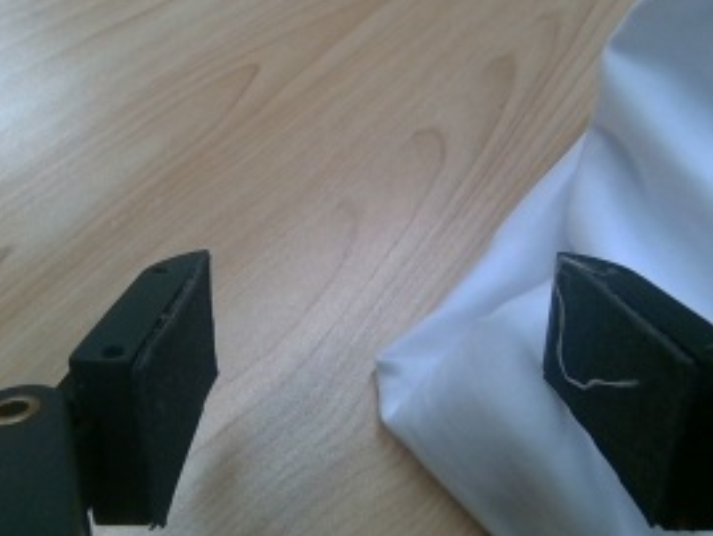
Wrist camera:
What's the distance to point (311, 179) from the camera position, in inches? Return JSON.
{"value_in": 6.8}
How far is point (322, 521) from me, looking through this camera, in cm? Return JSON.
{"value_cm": 12.4}
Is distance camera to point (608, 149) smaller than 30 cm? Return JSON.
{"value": true}
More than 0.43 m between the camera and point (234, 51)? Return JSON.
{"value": false}
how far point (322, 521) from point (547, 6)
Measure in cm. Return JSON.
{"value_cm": 21.0}
